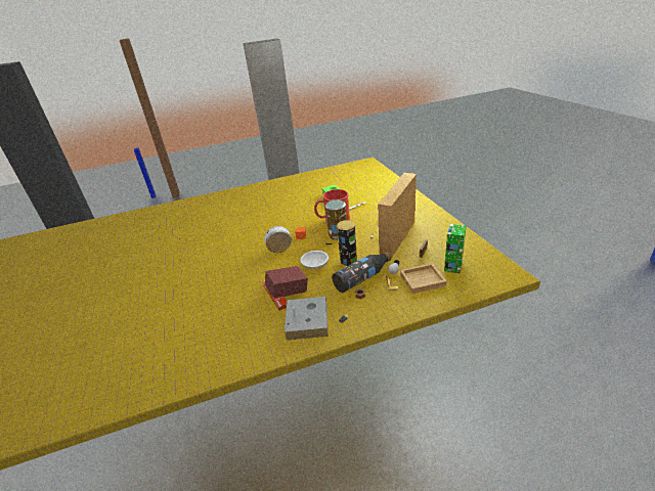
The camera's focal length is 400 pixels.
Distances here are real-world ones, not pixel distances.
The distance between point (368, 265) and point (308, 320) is 24.2 cm.
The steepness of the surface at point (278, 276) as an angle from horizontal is 13°.
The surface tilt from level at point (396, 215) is 90°.
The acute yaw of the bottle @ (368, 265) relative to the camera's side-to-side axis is 36°.
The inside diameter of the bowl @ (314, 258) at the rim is 7.7 cm.
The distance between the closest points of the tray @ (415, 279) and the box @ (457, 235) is 2.4 cm.
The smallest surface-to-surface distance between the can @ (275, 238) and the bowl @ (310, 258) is 7.9 cm.
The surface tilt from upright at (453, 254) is 0°.
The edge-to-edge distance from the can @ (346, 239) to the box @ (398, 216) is 7.1 cm.
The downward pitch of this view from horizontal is 33°.
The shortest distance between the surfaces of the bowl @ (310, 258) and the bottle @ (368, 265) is 8.0 cm.
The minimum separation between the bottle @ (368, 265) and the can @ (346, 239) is 3.7 cm.
